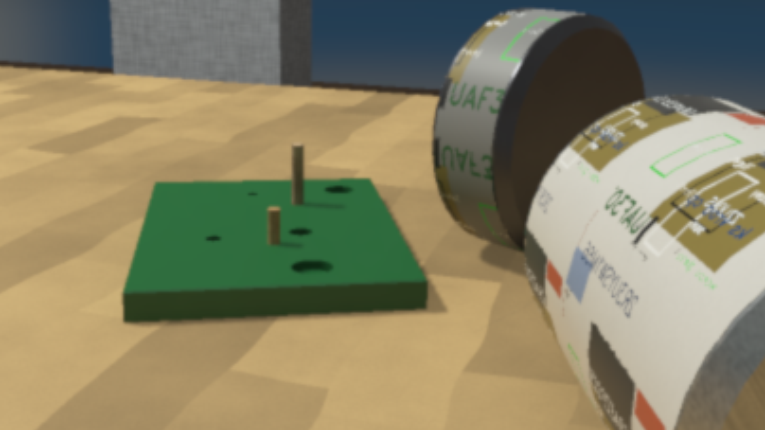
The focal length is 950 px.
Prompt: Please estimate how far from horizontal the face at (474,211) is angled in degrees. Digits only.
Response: 58

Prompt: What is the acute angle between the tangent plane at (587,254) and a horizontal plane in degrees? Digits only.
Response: 69

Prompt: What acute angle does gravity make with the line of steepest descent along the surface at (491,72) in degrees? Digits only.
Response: 36

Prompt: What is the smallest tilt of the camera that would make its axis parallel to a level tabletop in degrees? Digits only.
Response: 17

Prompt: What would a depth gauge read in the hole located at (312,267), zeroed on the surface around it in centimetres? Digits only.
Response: 0.3

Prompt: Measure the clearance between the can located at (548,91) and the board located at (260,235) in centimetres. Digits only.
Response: 1.8

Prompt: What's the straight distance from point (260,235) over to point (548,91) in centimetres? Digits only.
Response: 10.7

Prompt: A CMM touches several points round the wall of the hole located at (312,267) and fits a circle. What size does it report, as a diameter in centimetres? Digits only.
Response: 1.3

